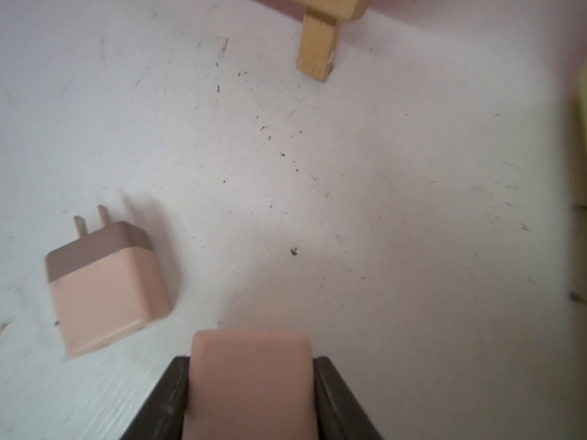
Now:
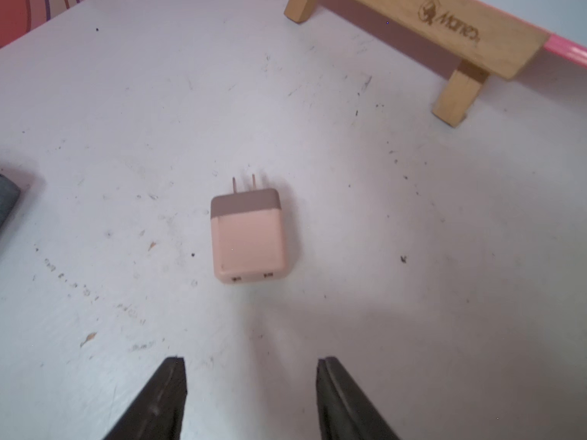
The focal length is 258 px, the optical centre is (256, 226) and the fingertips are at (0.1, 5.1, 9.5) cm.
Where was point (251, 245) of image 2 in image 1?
[105, 303]
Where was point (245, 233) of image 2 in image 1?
[96, 289]
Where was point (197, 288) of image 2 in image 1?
[70, 363]
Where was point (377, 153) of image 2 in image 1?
[248, 133]
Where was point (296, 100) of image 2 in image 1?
[147, 89]
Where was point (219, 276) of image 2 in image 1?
[75, 354]
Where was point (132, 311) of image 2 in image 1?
out of view
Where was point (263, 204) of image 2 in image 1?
[110, 246]
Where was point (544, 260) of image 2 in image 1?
[426, 209]
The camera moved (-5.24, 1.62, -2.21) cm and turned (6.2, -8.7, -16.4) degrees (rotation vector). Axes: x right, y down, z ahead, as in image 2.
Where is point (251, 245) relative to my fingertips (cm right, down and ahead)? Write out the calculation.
Match in image 1: (105, 303)
Lens distortion: small
Without the rotation = (105, 303) rotated by (-6.2, 8.7, 16.4) degrees = (132, 288)
Disparity in x = 132 - 251 = -119 px
Pixels from centre = 132 - 256 = -124 px
Depth = (focal length · move right - pixels from centre · move ahead) / disparity = (258 · (-5.24) - (-124) · (-2.21)) / (-119) = (-1351.92 - 274.04) / (-119) = -1625.96 / (-119) = 13.7 cm
Right of the camera = (x - centre x) · depth / focal length = (251 - 256) · 13.7 / 258 = -0.3 cm
Down from the camera = (y - centre y) · depth / focal length = (245 - 226) · 13.7 / 258 = 1.0 cm
From the fingertips = (right, down, depth) - fingertips = (-0.3, 1.0, 13.7) - (0.1, 5.1, 9.5) = (-0.4, -4.1, 4.2) cm
Is that point where the fingertips would close? no
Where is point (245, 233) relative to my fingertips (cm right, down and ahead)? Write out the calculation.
Match in image 1: (96, 289)
Lens distortion: small
Without the rotation = (96, 289) rotated by (-6.2, 8.7, 16.4) degrees = (129, 272)
Disparity in x = 129 - 245 = -116 px
Pixels from centre = 129 - 256 = -127 px
Depth = (focal length · move right - pixels from centre · move ahead) / disparity = (258 · (-5.24) - (-127) · (-2.21)) / (-116) = (-1351.92 - 280.67) / (-116) = -1632.59 / (-116) = 14.1 cm
Right of the camera = (x - centre x) · depth / focal length = (245 - 256) · 14.1 / 258 = -0.6 cm
Down from the camera = (y - centre y) · depth / focal length = (233 - 226) · 14.1 / 258 = 0.4 cm
From the fingertips = (right, down, depth) - fingertips = (-0.6, 0.4, 14.1) - (0.1, 5.1, 9.5) = (-0.7, -4.7, 4.6) cm
Is that point where the fingertips would close? no
